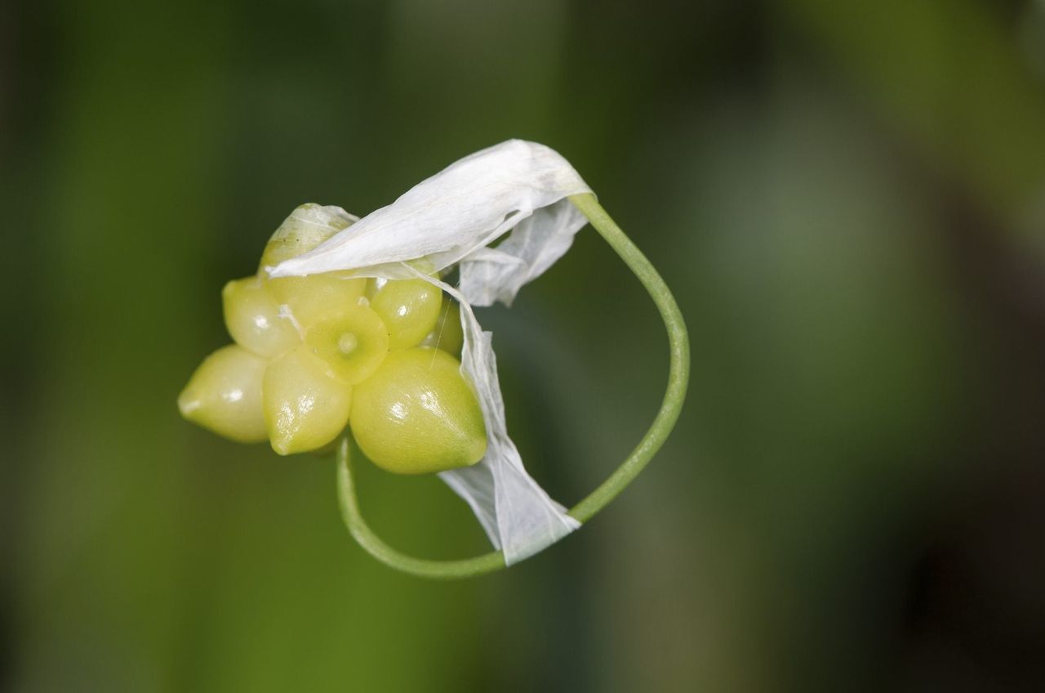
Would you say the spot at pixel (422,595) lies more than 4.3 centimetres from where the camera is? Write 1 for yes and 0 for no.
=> 1
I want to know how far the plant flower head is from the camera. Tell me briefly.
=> The plant flower head lies at roughly 5.4 centimetres from the camera.
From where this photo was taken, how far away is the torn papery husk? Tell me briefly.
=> Relative to the camera, the torn papery husk sits at a depth of 5.9 centimetres.
